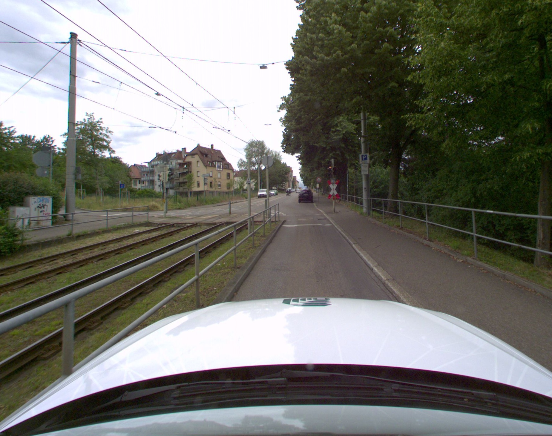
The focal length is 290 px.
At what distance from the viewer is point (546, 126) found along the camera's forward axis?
15.5 feet

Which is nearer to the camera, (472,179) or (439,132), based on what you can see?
(439,132)

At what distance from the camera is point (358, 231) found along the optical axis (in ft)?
32.6

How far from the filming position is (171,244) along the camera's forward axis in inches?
421

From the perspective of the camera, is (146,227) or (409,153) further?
(146,227)

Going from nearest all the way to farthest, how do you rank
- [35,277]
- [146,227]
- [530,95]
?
[530,95] → [35,277] → [146,227]

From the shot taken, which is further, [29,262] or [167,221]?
[167,221]

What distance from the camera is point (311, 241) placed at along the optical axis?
28.8 feet

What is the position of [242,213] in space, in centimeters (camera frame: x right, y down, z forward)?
(-239, -39, 2218)

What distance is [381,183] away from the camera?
21324mm

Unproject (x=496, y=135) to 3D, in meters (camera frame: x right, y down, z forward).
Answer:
(4.34, -1.59, 5.16)

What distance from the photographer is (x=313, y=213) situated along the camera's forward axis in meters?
20.1

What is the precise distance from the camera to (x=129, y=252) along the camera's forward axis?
10642mm

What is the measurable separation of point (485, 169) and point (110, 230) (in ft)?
50.8

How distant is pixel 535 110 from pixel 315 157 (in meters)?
21.4

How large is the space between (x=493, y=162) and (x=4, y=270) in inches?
510

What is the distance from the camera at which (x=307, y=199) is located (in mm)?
34502

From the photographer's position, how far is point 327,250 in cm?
741

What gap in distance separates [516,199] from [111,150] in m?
62.8

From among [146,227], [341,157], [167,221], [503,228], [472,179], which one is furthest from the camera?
[341,157]

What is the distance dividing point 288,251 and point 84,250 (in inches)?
314

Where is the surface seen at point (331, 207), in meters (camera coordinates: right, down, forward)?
(4.71, -0.89, 23.73)

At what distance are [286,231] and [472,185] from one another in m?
6.46
